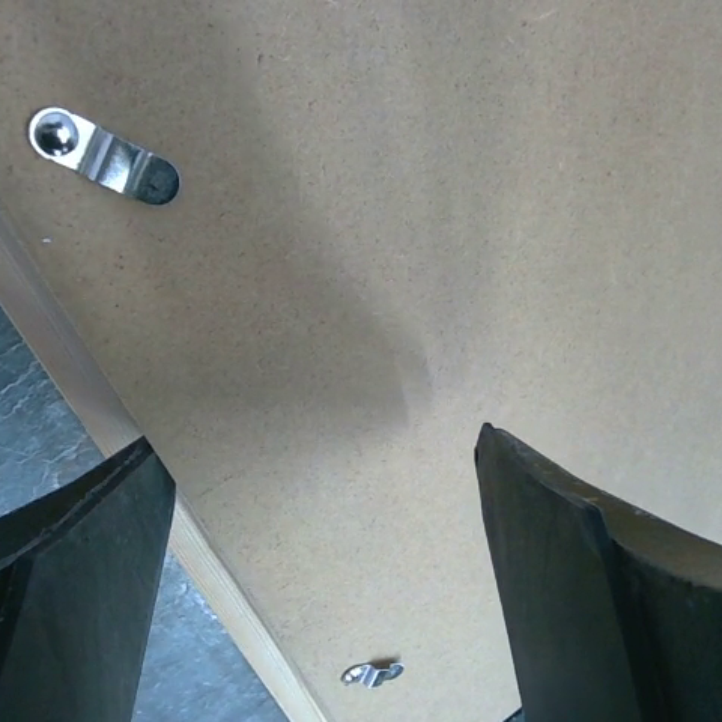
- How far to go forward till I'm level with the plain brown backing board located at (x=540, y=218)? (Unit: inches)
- approx. 2.2 inches
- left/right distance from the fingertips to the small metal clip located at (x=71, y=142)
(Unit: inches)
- left: 1.8 inches
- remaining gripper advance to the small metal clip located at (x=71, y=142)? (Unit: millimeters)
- approx. 23 millimeters
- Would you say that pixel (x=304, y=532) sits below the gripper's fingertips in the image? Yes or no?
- yes
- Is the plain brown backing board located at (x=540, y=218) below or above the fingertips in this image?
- above
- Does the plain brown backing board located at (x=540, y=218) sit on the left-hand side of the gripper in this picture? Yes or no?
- no
